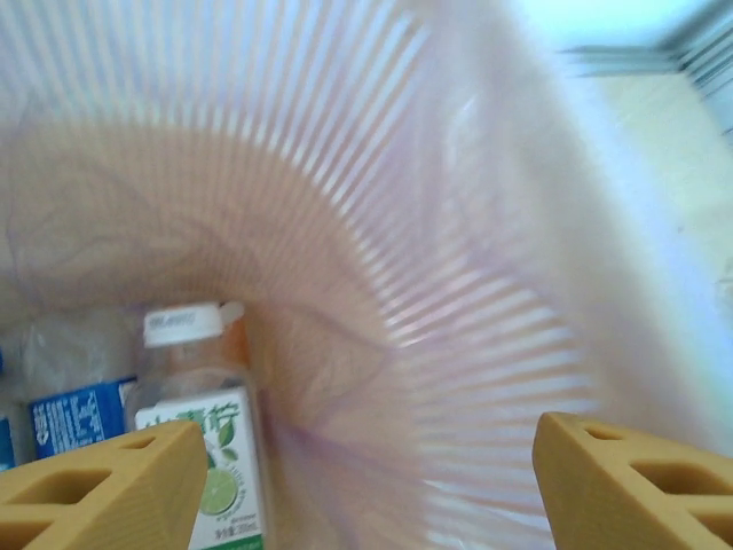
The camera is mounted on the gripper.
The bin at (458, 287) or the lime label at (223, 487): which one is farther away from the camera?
lime label
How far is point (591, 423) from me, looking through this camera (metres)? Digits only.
0.084
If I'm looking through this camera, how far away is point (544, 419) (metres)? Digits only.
0.088
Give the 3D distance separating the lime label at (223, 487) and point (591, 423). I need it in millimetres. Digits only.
209
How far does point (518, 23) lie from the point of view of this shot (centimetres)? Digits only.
10.5
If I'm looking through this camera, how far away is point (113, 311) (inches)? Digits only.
11.1
